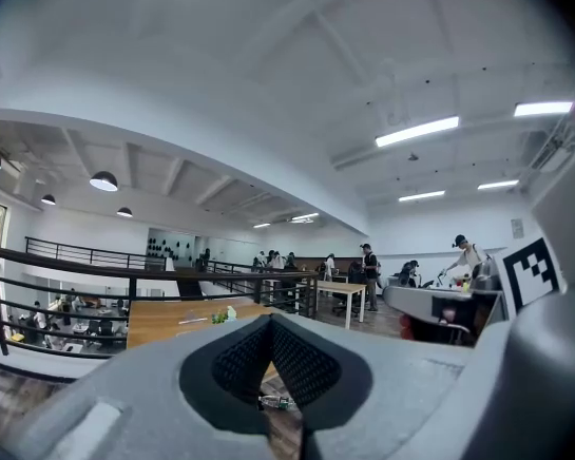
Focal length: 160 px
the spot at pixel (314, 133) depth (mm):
3070
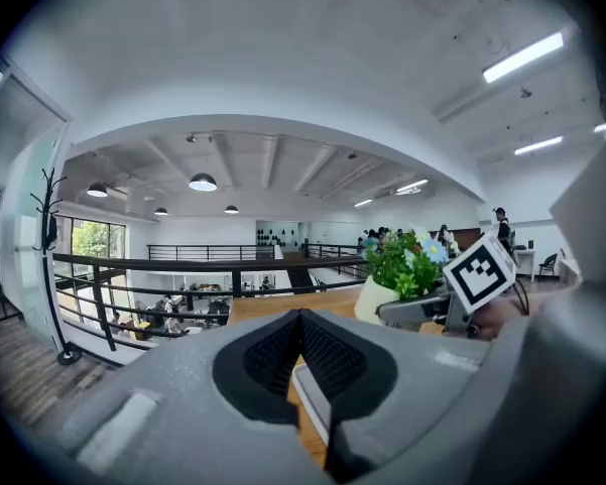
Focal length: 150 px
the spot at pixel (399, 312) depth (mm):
174
